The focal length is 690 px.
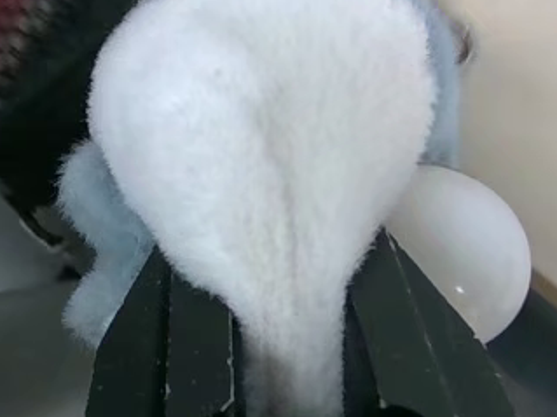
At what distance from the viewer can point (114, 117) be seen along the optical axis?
2.78 inches

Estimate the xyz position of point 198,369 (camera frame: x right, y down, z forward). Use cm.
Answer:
(-0.7, 1.4, 6.3)

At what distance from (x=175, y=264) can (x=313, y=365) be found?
1.7 centimetres

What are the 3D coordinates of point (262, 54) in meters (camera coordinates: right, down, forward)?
(-0.002, -0.016, 0.071)

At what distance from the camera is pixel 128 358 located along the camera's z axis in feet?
0.213

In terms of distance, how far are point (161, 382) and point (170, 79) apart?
1.15 inches

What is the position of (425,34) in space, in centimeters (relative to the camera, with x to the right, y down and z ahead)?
(1.6, -2.0, 7.9)

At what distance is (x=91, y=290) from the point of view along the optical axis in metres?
0.097

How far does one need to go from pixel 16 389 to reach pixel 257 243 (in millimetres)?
291

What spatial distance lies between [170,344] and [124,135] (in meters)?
0.022

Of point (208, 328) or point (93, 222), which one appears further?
point (93, 222)

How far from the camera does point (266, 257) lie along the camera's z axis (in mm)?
68

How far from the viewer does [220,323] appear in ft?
0.219

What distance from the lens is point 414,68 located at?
0.077m

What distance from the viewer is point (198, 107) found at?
6.7cm

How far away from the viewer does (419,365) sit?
0.067 meters

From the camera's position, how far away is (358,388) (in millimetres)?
68

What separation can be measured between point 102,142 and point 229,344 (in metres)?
0.026

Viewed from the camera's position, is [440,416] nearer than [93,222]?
Yes
